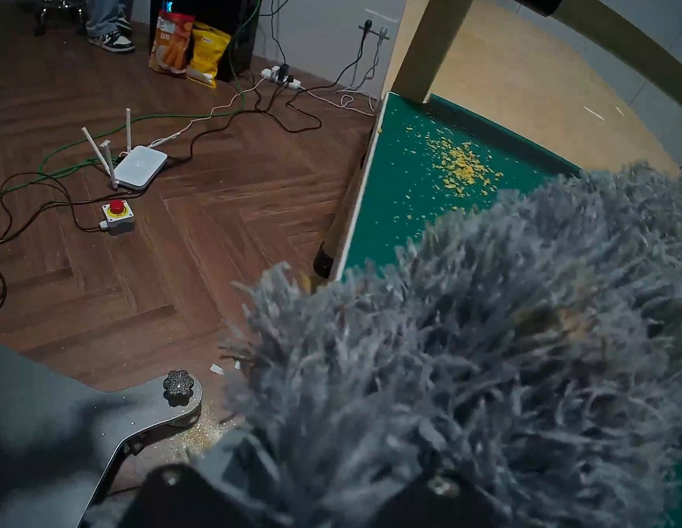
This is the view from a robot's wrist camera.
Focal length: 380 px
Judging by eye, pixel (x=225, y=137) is 1.504 meters from the camera.
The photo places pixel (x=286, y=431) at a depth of 0.083 meters.
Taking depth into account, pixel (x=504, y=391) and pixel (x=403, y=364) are 0.024 meters apart.
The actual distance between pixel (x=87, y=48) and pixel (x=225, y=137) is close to 0.971 meters.
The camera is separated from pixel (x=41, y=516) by 0.502 meters.
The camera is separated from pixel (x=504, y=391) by 0.087 meters.
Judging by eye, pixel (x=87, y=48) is 1.648 meters from the camera.
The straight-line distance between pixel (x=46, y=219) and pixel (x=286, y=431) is 1.236 meters.
